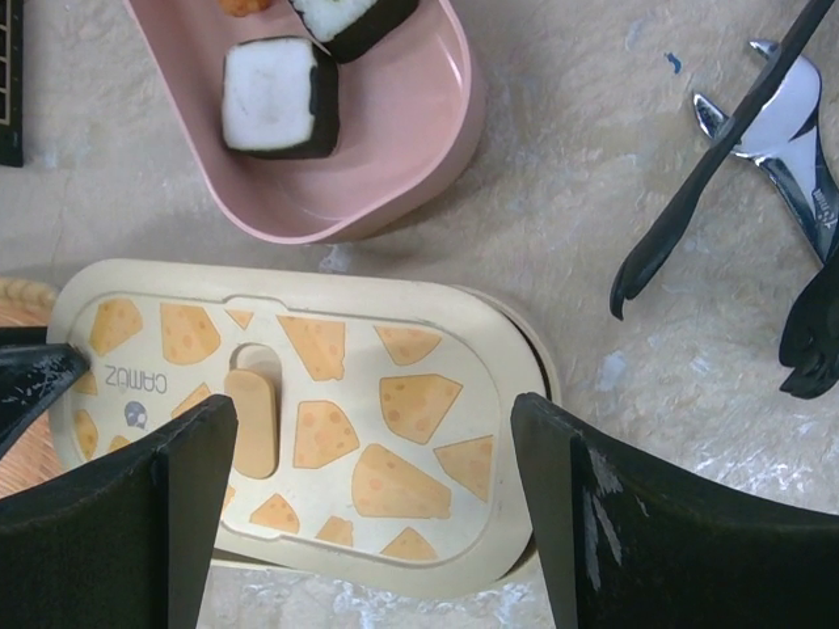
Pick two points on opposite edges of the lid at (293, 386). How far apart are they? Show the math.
True size ≈ 10.1 cm
Opposite edges: (276, 562), (305, 274)
Size in pixels = √((305 - 276)² + (562 - 274)²) = 289 px
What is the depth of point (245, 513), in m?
0.20
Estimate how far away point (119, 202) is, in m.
0.27
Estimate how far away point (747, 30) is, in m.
0.18
